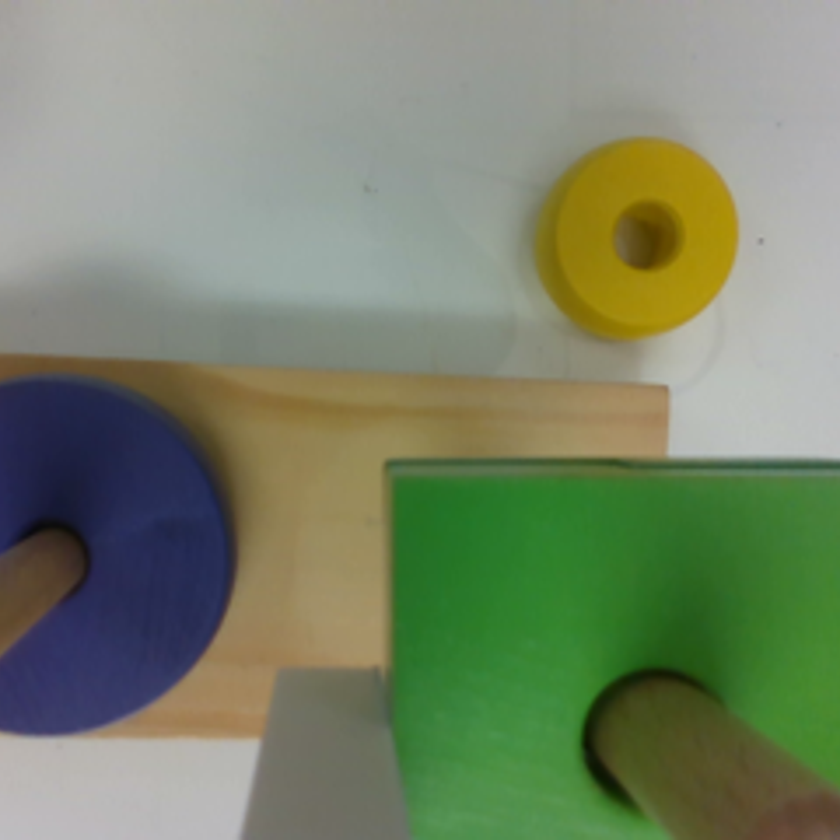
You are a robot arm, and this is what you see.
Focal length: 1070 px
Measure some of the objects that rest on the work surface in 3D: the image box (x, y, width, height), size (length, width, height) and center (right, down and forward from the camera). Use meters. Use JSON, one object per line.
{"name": "yellow ring", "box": [536, 140, 202, 200], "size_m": [0.046, 0.045, 0.018], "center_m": [0.051, -0.044, 0.269]}

